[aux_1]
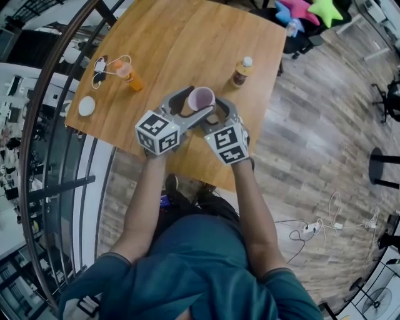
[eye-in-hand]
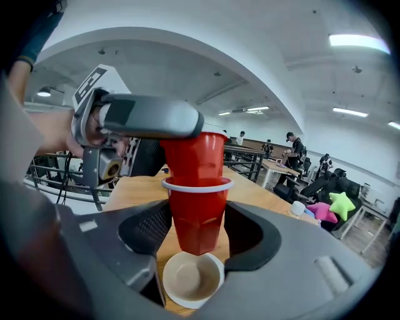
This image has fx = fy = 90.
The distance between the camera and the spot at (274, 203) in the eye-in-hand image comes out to 0.48 meters.
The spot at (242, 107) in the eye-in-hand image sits 5.20 meters from the camera.
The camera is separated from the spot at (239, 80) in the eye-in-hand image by 2.95 meters.
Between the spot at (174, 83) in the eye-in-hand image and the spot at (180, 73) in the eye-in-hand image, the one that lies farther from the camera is the spot at (174, 83) in the eye-in-hand image.
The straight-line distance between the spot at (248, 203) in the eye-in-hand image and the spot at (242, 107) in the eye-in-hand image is 6.30 meters.
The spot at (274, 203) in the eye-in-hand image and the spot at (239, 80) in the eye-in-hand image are 4.28 meters apart.
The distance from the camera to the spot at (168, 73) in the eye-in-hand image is 3.14 meters.
